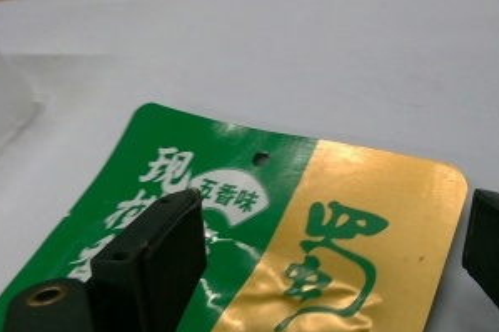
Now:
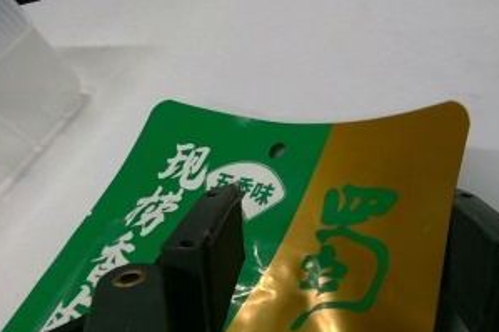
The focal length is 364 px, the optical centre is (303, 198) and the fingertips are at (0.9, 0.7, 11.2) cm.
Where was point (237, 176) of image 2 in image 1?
[221, 182]
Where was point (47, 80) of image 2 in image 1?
out of view
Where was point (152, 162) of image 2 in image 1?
[133, 165]
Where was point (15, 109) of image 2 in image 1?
out of view
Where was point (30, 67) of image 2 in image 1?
out of view
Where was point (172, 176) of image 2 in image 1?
[155, 179]
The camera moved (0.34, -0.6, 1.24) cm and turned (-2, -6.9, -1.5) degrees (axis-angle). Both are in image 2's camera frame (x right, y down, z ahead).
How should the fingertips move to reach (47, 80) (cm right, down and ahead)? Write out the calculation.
In image 1: out of view, so can't triangulate
Depth by eye: about 23.4 cm
Right of the camera = (x - centre x) * depth / focal length = (47 - 303) * 23.4 / 364 = -16.5 cm
Down from the camera = (y - centre y) * depth / focal length = (80 - 198) * 23.4 / 364 = -7.6 cm
From the fingertips = (right, down, depth) - fingertips = (-16.5, -7.6, 23.4) - (0.9, 0.7, 11.2) = (-17.4, -8.3, 12.2) cm
If I closed now, would that point be between the fingertips? no
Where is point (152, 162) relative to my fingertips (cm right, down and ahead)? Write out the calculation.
In image 1: (133, 165)
Lens distortion: too large to triangulate
Depth by eye: about 17.6 cm
Right of the camera = (x - centre x) * depth / focal length = (152 - 303) * 17.6 / 364 = -7.3 cm
Down from the camera = (y - centre y) * depth / focal length = (162 - 198) * 17.6 / 364 = -1.7 cm
From the fingertips = (right, down, depth) - fingertips = (-7.3, -1.7, 17.6) - (0.9, 0.7, 11.2) = (-8.2, -2.4, 6.4) cm
If I closed now, would that point be between the fingertips? no
